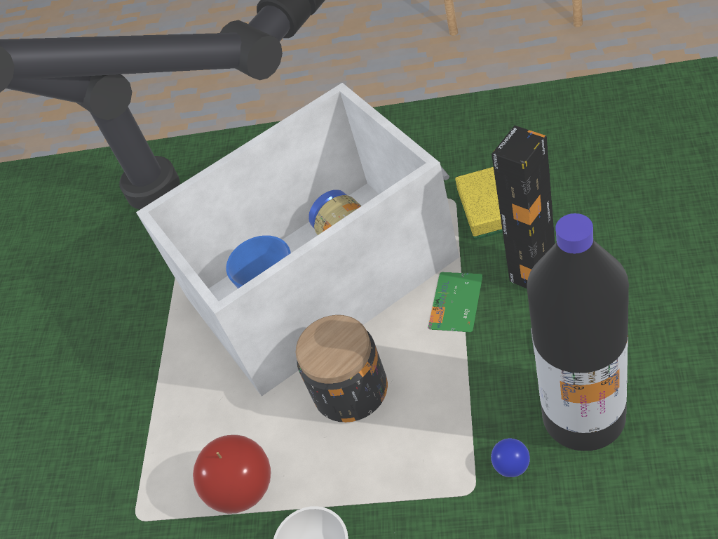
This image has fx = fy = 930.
[request] What depth would a depth sensor at the camera report for the bottle at (580, 337), in centimetres? Round it. Spell it out.
[reply] eighty-one centimetres
[request] Estimate the camera's range to the ball at (510, 457). Answer in centimetres. Round it. Spell it out.
[reply] ninety-five centimetres
[request] Can you measure the box at (524, 200) to the point at (268, 478), in centimetres? Round it. Spell it out.
[reply] forty centimetres
[request] Could you estimate how far the sponge at (480, 202) is from the camera, in centimetres? Round it. Spell it out.
[reply] one hundred eighteen centimetres
